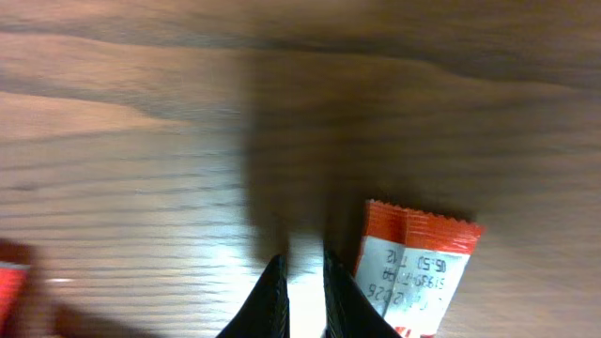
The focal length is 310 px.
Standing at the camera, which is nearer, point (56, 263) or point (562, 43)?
point (562, 43)

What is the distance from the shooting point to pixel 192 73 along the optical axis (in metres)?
0.086

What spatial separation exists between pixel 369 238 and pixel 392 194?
14mm

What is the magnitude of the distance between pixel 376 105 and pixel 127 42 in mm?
72

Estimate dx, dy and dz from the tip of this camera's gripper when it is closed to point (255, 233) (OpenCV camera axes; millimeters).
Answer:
(-13, -14, 2)

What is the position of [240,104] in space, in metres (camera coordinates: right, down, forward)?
(-0.016, -0.018, 0.087)

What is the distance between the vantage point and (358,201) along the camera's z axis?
9.1 cm

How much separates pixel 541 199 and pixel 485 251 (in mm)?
21

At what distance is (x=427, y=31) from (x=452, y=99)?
19 millimetres

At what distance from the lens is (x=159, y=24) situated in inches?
3.28

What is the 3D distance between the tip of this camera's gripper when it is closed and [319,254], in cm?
1.0

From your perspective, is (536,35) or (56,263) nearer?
(536,35)

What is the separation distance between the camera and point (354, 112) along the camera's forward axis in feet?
0.276

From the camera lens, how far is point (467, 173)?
8.5cm

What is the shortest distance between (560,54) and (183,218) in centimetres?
11.4

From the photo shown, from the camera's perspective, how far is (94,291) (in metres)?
0.110

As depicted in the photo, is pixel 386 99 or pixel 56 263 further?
pixel 56 263

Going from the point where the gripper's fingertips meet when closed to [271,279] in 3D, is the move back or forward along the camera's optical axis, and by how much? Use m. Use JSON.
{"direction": "back", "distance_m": 0.020}

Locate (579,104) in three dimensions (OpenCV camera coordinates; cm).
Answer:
(7.2, -1.6, 7.7)

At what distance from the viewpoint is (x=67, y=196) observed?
0.101 m

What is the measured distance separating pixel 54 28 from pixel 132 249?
0.071 metres

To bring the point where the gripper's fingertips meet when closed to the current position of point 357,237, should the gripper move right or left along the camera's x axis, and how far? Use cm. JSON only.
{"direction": "right", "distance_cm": 1.8}

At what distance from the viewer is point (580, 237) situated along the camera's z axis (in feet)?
0.283

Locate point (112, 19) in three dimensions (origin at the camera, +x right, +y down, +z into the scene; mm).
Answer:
(-52, -41, 84)

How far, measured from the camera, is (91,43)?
3.41 inches
